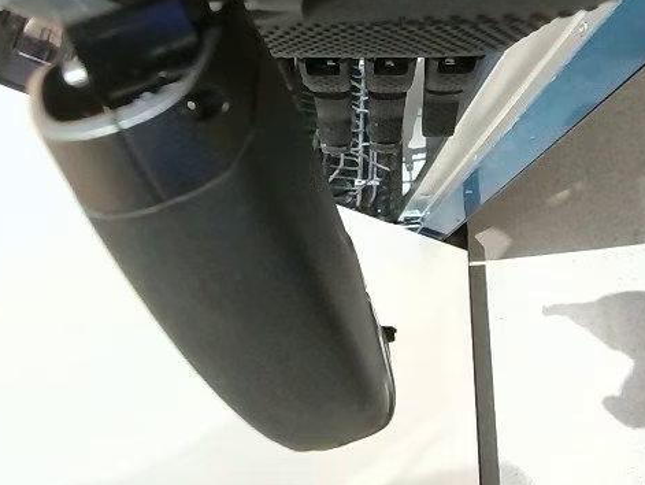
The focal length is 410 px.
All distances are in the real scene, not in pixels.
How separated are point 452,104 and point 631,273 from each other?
23.92 inches

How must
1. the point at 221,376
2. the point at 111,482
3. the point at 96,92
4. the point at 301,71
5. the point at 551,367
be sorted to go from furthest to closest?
1. the point at 551,367
2. the point at 111,482
3. the point at 301,71
4. the point at 221,376
5. the point at 96,92

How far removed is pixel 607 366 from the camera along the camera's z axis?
1.989ft

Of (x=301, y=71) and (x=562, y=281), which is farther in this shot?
(x=562, y=281)

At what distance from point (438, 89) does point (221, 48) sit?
0.119m

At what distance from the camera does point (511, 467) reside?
69.8 centimetres

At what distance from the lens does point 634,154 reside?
60.5cm

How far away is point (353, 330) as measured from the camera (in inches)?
3.03

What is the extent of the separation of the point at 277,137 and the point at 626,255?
2.369ft

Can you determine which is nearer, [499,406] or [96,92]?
[96,92]

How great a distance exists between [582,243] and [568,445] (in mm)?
321

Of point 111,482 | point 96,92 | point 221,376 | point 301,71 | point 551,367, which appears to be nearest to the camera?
point 96,92

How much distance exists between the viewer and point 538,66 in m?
0.279

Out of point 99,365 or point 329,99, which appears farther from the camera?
point 99,365

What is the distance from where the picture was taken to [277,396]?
0.079 m

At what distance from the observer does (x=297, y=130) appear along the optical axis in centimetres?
6.1

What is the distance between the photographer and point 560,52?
263mm

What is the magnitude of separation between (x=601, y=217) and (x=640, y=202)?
5.6 cm

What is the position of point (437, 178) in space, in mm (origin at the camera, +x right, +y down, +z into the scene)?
(133, -74, 467)

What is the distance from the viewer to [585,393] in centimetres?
62.5

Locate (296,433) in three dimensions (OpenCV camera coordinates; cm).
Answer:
(-0.5, 4.0, 9.0)

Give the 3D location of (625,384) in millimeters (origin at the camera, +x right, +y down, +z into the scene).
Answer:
(444, 208, 586)

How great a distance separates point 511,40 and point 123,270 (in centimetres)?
7.8
